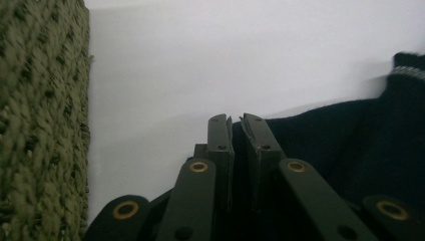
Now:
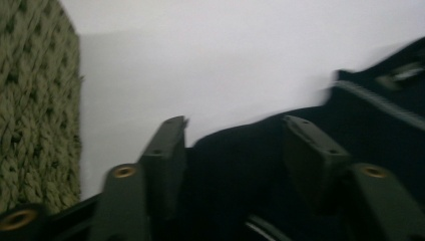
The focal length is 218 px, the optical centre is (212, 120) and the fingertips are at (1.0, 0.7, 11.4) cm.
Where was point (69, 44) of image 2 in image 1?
[76, 19]
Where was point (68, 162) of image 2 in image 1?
[73, 156]
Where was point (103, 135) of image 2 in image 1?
[115, 124]
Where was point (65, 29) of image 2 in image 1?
[72, 2]
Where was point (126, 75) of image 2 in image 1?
[140, 56]
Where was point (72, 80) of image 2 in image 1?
[79, 60]
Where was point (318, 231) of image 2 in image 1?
out of view
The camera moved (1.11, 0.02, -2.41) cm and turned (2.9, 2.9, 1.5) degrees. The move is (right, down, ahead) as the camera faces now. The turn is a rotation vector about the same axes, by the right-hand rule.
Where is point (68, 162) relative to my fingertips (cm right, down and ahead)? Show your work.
In image 1: (73, 156)
Lens distortion: small
With the camera's turn undone = (73, 156) rotated by (-2.9, -2.9, -1.5) degrees = (57, 173)
Shift in x = 57 - 68 = -11 px
Pixels from centre = 57 - 212 = -155 px
Depth = (focal length * move right - pixels from centre * move ahead) / shift = (218 * 1.11 - (-155) * (-2.41)) / (-11) = (241.98 - 373.55) / (-11) = -131.57 / (-11) = 12.0 cm
Right of the camera = (x - centre x) * depth / focal length = (68 - 212) * 12.0 / 218 = -7.9 cm
Down from the camera = (y - centre y) * depth / focal length = (162 - 120) * 12.0 / 218 = 2.3 cm
Offset = (right, down, depth) - fingertips = (-7.9, 2.3, 12.0) - (1.0, 0.7, 11.4) = (-8.9, 1.6, 0.6) cm
Between the fingers? no
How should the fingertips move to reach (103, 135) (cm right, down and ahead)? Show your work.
In image 1: (115, 124)
Lens distortion: small
With the camera's turn undone = (115, 124) rotated by (-2.9, -2.9, -1.5) degrees = (101, 138)
Shift in y = 138 - 135 = 3 px, too small to triangulate
Depth ~ 15.0 cm
Right of the camera = (x - centre x) * depth / focal length = (103 - 212) * 15.0 / 218 = -7.5 cm
Down from the camera = (y - centre y) * depth / focal length = (135 - 120) * 15.0 / 218 = 1.0 cm
Offset = (right, down, depth) - fingertips = (-7.5, 1.0, 15.0) - (1.0, 0.7, 11.4) = (-8.5, 0.3, 3.6) cm
Between the fingers? no
